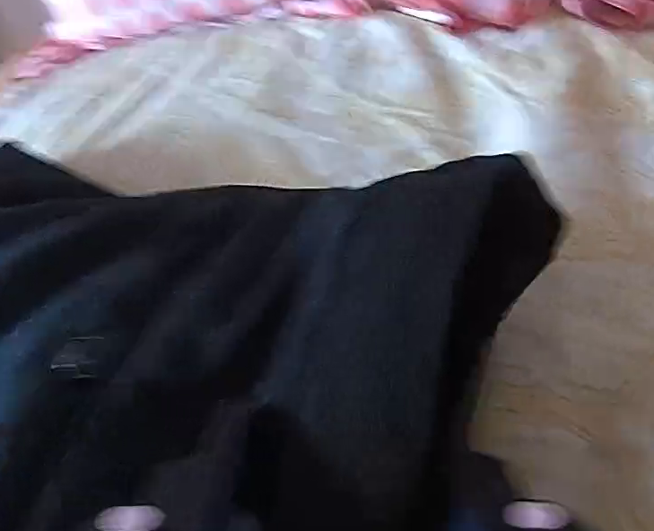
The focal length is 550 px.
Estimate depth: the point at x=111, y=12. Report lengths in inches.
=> 17.3 inches.
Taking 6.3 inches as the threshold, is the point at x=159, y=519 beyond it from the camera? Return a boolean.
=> False
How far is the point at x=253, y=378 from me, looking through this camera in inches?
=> 5.7 inches.
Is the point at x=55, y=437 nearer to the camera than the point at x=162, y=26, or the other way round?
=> The point at x=55, y=437.
